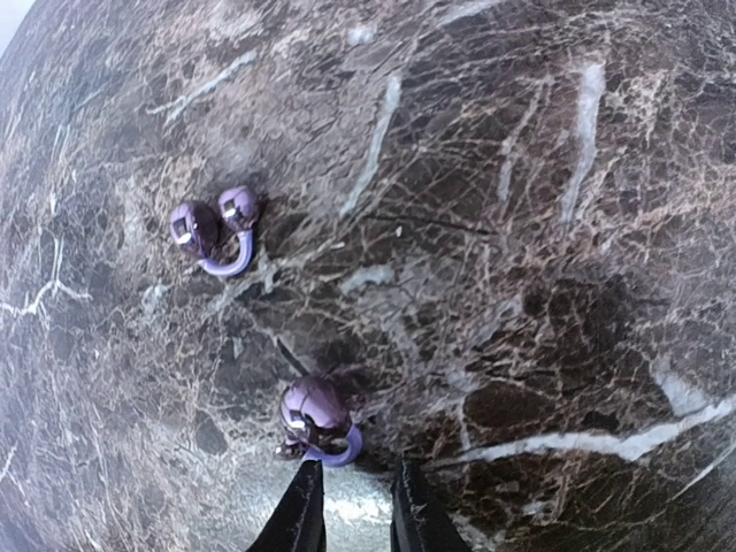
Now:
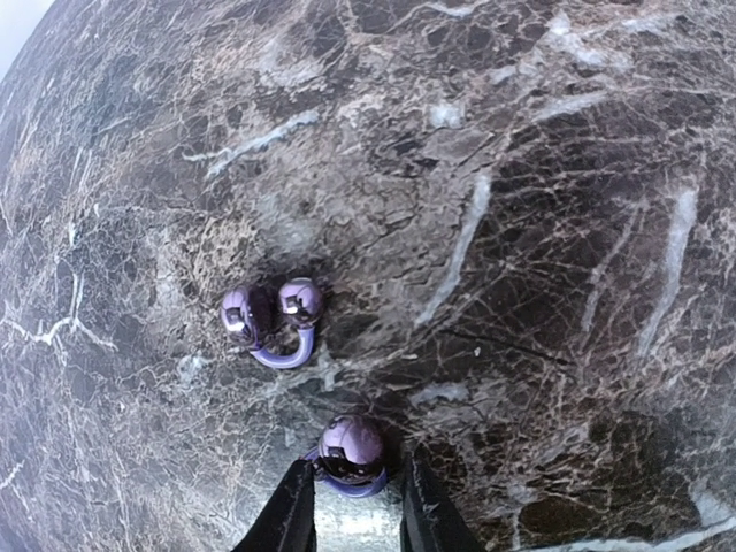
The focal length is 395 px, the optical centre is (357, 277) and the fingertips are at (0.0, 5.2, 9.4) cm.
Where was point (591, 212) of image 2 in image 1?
[496, 92]
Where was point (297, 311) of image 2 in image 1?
[234, 214]
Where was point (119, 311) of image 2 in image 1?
[93, 261]
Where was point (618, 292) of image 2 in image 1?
[531, 160]
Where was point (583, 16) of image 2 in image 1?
out of view
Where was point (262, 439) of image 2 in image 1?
[214, 355]
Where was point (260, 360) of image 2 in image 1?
[207, 270]
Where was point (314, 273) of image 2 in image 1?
[253, 184]
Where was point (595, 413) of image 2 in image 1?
[526, 283]
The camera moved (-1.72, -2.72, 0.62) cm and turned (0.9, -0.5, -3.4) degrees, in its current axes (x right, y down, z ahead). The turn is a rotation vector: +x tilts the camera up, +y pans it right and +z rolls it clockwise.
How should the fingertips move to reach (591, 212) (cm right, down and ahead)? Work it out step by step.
Match in image 1: (496, 92)
Lens distortion: too large to triangulate
Estimated depth ≈ 8.1 cm
Right of the camera ≈ 5.5 cm
Down from the camera ≈ -1.5 cm
From the fingertips = (right, down, depth) − fingertips = (5.5, -1.5, 8.1) − (0.0, 5.2, 9.4) = (5.5, -6.7, -1.3) cm
If I closed now, would that point be between the fingertips? no
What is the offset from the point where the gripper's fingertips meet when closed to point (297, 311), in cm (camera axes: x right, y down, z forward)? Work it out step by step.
Match in image 1: (234, 214)
Lens distortion: small
Corrected for the turn = (234, 214) rotated by (-0.9, 0.5, 3.4) degrees = (242, 213)
Disparity in y = 213 − 311 = -98 px
Pixels from centre = 213 − 277 = -64 px
Depth = (focal length × move down − pixels from centre × move ahead) ÷ disparity = (395 × (-2.72) − (-64) × 0.62) ÷ (-98) = (-1074.4 − (-39.68)) ÷ (-98) = -1034.72 ÷ (-98) = 10.6 cm
Right of the camera = (x − centre x) × depth ÷ focal length = (297 − 357) × 10.6 ÷ 395 = -1.6 cm
Down from the camera = (y − centre y) × depth ÷ focal length = (311 − 277) × 10.6 ÷ 395 = 0.9 cm
From the fingertips = (right, down, depth) − fingertips = (-1.6, 0.9, 10.6) − (0.0, 5.2, 9.4) = (-1.6, -4.3, 1.2) cm
If I closed now, would that point be between the fingertips? no
